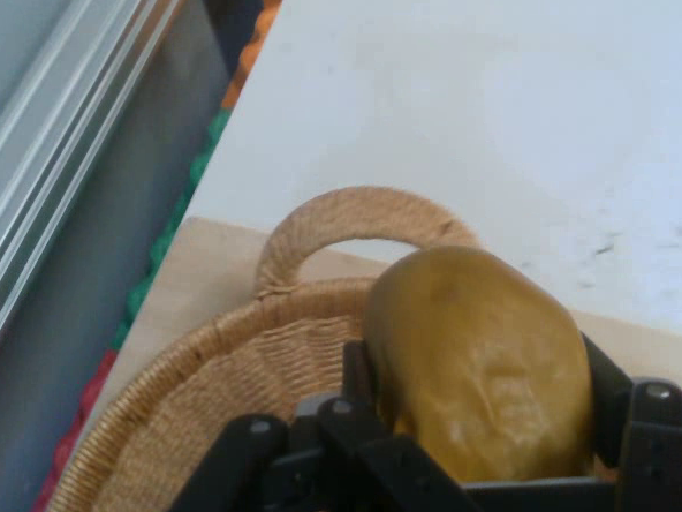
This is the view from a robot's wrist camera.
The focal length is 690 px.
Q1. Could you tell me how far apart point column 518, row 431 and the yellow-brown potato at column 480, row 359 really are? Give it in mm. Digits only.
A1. 16

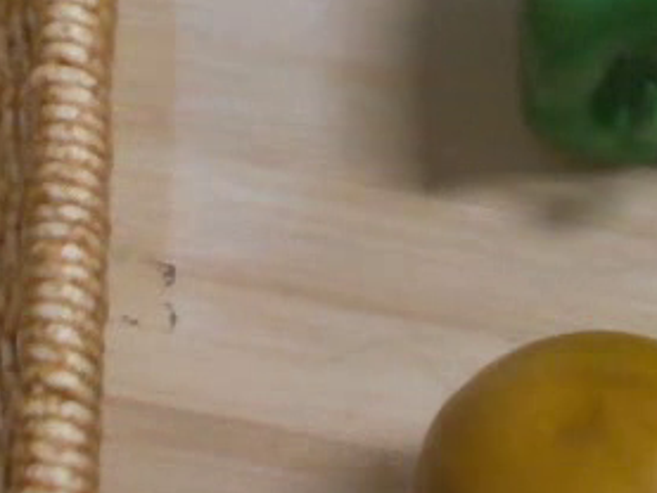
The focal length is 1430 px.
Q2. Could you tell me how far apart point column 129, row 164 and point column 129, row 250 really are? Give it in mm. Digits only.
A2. 17

